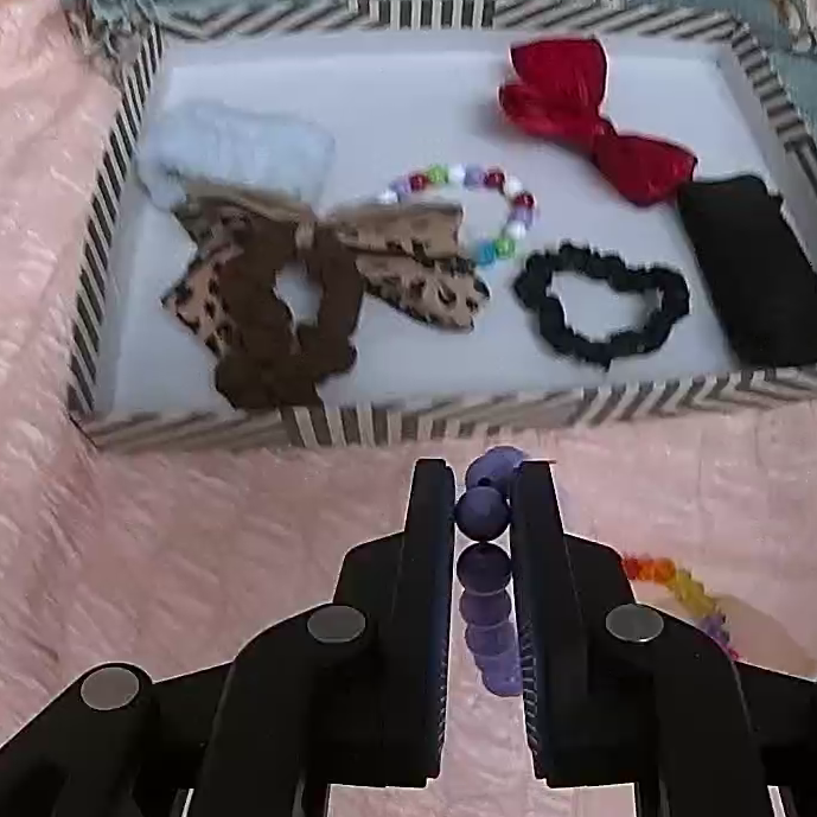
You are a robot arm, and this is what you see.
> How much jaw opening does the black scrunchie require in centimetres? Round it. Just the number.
7
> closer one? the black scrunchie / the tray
black scrunchie
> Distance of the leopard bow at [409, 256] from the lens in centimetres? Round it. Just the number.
29
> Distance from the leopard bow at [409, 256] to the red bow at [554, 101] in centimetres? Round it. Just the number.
11
